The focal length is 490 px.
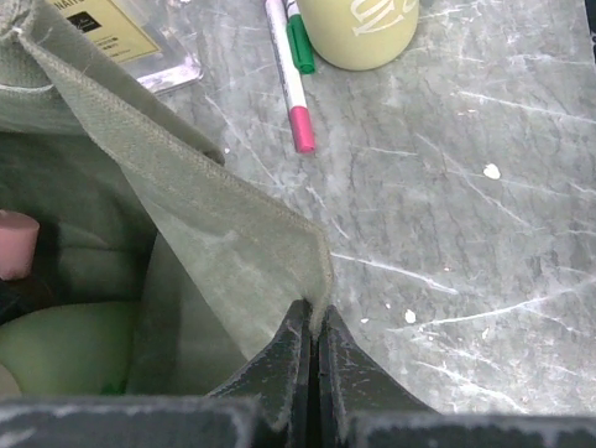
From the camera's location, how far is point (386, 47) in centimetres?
31.4

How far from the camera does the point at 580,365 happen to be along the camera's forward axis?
272mm

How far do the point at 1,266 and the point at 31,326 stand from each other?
33mm

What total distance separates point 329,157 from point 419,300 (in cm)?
11.3

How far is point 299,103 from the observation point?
0.34 m

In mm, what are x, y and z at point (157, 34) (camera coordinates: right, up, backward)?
(-87, 117, -312)

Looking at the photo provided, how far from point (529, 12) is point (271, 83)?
18.1 cm

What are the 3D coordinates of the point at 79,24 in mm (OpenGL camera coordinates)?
(-123, 113, -286)

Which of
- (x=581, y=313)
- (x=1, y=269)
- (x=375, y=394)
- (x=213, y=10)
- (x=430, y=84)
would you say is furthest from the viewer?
(x=213, y=10)

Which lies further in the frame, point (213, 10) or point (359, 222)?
point (213, 10)

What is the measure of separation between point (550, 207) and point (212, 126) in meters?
0.24

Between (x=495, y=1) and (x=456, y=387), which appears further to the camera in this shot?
(x=495, y=1)

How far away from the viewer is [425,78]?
0.33m

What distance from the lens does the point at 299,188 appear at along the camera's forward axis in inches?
13.11

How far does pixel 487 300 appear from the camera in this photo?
29.1cm

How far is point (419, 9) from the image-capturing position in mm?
340

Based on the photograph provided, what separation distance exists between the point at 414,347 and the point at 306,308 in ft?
0.60

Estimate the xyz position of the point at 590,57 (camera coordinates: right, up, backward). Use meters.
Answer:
(0.189, 0.107, -0.308)

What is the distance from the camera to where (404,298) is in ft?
0.99

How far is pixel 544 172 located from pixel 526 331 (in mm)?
100

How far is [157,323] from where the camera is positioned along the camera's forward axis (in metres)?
0.29

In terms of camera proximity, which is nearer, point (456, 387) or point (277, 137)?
point (456, 387)

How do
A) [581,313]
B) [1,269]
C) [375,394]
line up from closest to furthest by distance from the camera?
[375,394] → [1,269] → [581,313]
